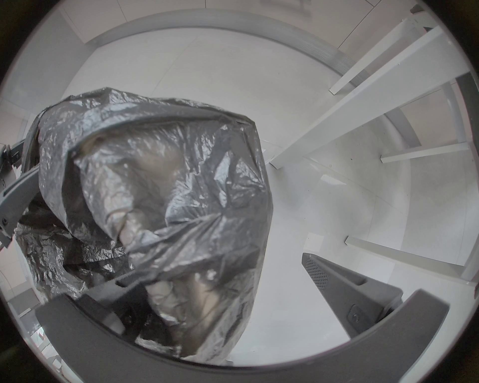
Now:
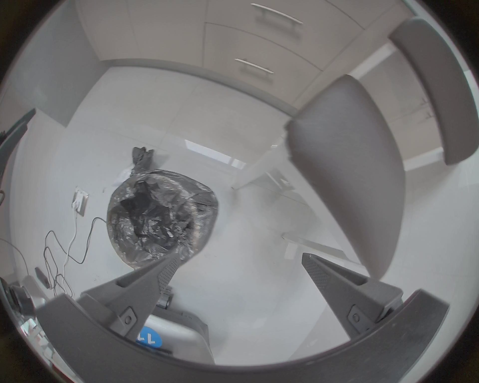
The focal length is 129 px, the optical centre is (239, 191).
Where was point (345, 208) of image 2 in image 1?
moved
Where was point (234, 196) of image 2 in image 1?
[276, 181]
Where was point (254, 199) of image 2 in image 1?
[307, 184]
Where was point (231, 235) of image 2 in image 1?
[273, 249]
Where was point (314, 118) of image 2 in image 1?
moved
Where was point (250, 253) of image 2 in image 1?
[300, 272]
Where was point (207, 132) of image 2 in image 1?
[219, 80]
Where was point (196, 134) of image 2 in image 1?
[201, 85]
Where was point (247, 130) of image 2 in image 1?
[281, 78]
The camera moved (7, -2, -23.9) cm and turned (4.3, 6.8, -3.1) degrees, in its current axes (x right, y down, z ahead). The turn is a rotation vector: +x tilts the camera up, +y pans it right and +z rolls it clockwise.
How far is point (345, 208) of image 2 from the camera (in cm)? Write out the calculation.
Match in image 1: it moved, so can't triangulate
Depth ~ 11.9 cm
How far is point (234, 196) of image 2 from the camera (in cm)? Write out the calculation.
Match in image 1: (276, 181)
Lens distortion: small
Without the rotation = (276, 181) rotated by (-4.3, -6.8, 3.1) degrees = (260, 192)
Parallax in x = 260 - 234 = 26 px
Pixels from centre = 260 - 239 = 21 px
Depth = (focal length * move right - pixels from centre * move ahead) / parallax = (129 * 7 - 21 * (-23.9)) / 26 = (903 - (-501.9)) / 26 = 1404.9 / 26 = 54.0 cm
